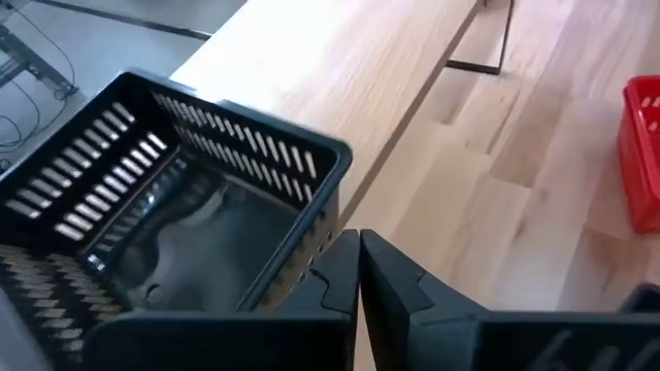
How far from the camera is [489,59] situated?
39.0 centimetres

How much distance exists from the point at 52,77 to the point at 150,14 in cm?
90.3

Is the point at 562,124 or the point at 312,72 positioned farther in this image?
the point at 562,124

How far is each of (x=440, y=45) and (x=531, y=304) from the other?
19.9 cm

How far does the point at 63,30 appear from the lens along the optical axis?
9.834 ft

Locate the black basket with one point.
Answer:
(176, 223)

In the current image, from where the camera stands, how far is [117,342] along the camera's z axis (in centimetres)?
3.4

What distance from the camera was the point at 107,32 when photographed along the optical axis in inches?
109.01

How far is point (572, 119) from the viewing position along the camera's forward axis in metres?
0.321

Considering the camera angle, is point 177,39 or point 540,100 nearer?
point 540,100

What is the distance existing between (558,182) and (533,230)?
5.3cm

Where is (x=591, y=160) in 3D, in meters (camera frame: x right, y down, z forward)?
(0.232, -0.025, 0.295)

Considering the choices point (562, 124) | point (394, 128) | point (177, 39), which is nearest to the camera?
point (394, 128)

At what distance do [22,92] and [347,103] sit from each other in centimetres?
327.9

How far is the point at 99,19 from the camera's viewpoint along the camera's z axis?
2960 millimetres

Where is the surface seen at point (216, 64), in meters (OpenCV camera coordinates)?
(-0.090, -0.096, 0.258)

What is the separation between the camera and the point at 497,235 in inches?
11.08

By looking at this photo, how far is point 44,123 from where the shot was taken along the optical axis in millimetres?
2186
